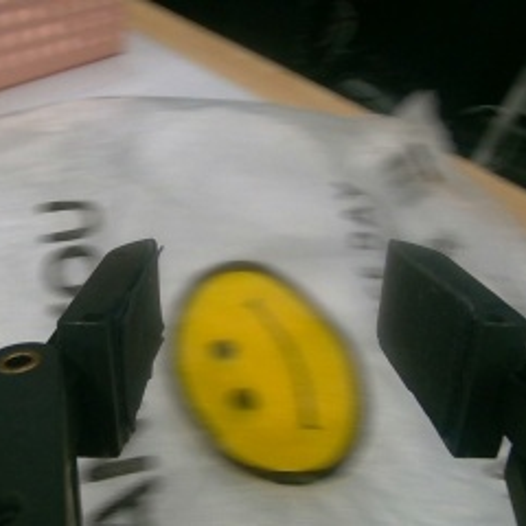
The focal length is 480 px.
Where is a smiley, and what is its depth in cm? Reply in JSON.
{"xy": [268, 367], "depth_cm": 23.4}
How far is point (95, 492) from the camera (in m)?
0.189
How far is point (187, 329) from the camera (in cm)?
24.3
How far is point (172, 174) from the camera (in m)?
0.284
